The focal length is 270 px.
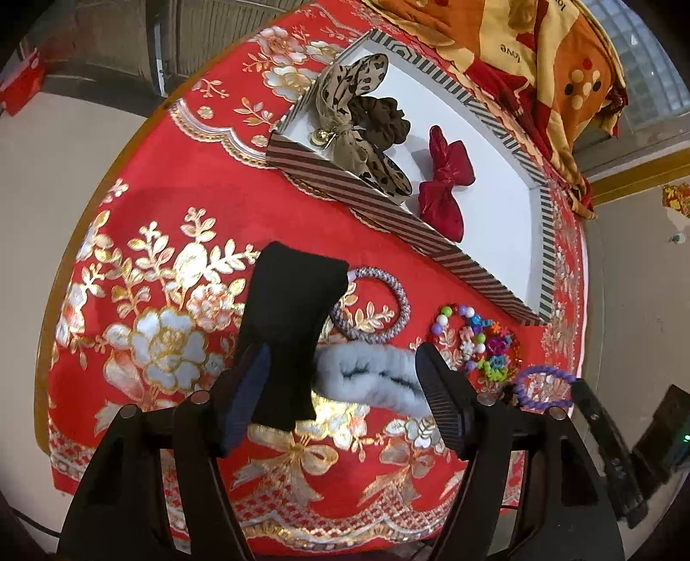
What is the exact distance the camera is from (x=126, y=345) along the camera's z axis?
11.9 cm

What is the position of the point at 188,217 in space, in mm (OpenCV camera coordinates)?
(-96, -41, 144)

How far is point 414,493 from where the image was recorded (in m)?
0.183

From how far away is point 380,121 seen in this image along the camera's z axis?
18.7 centimetres

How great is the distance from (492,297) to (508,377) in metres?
0.105

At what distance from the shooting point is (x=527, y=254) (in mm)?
288

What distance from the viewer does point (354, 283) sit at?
0.604ft

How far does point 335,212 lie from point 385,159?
52mm

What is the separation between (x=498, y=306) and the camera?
0.799 feet

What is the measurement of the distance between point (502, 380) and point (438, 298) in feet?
0.410

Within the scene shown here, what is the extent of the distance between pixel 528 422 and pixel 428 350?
5.0 centimetres

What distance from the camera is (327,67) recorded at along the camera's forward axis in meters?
0.156

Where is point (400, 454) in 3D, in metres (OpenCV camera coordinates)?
(0.049, 0.142, 0.183)

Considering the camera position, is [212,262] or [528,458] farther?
[212,262]

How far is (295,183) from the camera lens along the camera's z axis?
0.176m

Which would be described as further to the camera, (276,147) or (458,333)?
(458,333)

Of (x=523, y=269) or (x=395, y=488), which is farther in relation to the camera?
(x=523, y=269)

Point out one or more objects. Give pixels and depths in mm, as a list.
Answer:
- grey fluffy scrunchie (370,379): 137 mm
- black scrunchie (289,329): 138 mm
